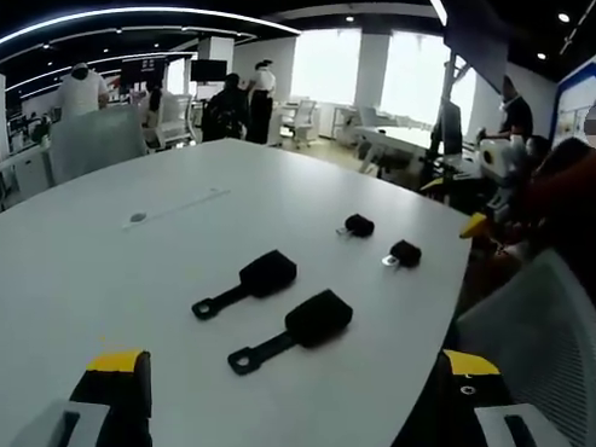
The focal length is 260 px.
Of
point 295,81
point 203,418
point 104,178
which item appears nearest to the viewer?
point 203,418

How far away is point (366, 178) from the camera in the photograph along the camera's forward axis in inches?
31.79

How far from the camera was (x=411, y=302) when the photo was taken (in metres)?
0.344

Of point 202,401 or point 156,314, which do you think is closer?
point 202,401

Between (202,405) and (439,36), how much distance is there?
459.5 centimetres

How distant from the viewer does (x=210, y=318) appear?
0.295 metres

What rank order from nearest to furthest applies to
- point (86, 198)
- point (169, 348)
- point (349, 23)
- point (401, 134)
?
point (169, 348), point (86, 198), point (401, 134), point (349, 23)

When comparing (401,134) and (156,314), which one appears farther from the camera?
(401,134)

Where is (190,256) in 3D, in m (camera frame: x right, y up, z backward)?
(-0.178, -0.055, -0.396)

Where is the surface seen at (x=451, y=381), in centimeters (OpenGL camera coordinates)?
(5.8, -5.8, -6.9)

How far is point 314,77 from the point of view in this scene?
4244 mm

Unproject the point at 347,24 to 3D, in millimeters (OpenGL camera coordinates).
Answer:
(918, 3587, -3528)

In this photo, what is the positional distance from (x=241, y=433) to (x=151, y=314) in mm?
193

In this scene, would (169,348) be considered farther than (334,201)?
No

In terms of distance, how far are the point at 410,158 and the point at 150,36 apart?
5.901m

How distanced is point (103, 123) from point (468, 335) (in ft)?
4.356

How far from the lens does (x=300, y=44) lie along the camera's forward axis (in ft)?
13.703

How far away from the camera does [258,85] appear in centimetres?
328.7

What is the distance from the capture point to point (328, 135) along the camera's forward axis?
429.2 cm

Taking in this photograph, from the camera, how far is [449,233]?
1.760 feet

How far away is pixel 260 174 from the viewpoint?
752 millimetres

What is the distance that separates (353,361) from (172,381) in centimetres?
20.4

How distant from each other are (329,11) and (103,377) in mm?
5211
